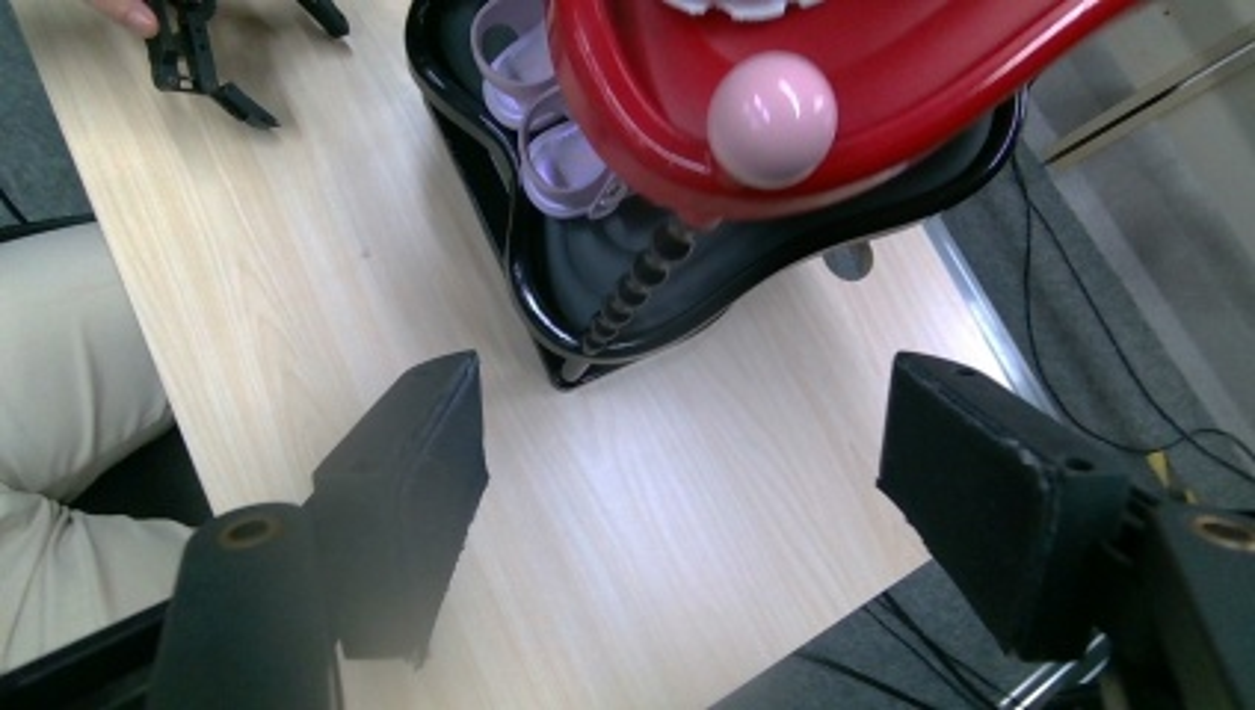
**Question:** From this photo, how wide is the pink knob near (774, 102) (mm)? Tell me briefly.
**Answer:** Around 30 mm across.

